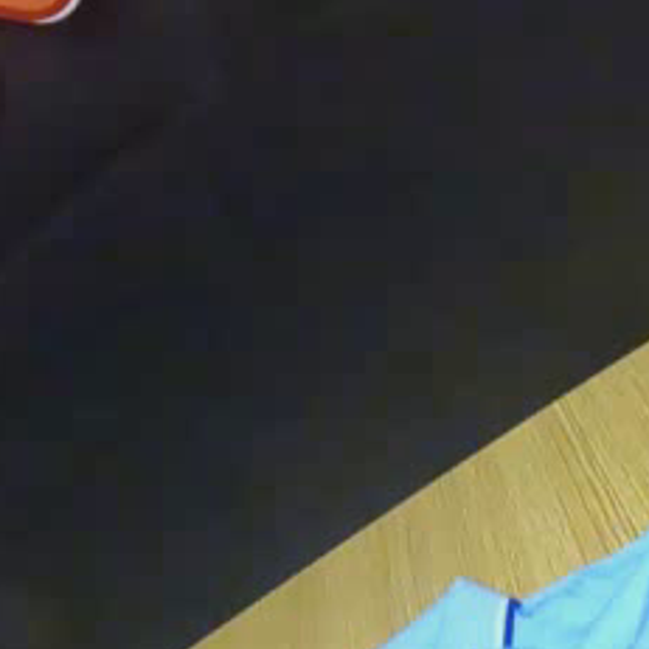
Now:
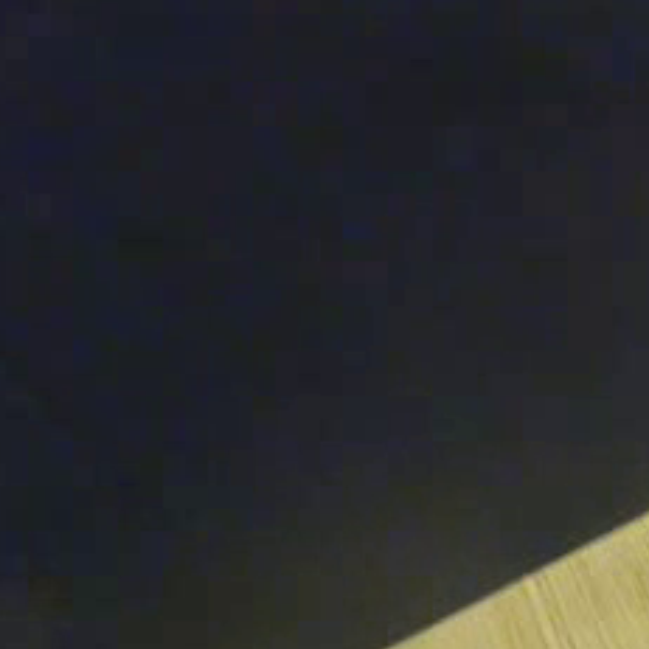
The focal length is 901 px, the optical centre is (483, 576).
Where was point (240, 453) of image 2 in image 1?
[385, 313]
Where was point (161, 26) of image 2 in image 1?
[348, 119]
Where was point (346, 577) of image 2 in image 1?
[441, 393]
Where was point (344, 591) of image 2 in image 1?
[440, 403]
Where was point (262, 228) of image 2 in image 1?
[394, 202]
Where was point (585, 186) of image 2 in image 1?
[535, 175]
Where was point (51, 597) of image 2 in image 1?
[280, 402]
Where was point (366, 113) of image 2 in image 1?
[434, 151]
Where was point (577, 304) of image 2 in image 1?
[542, 231]
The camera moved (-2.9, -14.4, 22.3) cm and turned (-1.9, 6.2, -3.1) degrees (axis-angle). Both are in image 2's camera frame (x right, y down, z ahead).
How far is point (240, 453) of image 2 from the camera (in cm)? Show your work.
In image 1: (385, 313)
Lens distortion: too large to triangulate
Depth by eye ≈ 23.2 cm
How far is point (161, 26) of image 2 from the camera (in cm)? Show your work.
In image 1: (348, 119)
Lens distortion: too large to triangulate
Depth by eye ≈ 12.9 cm
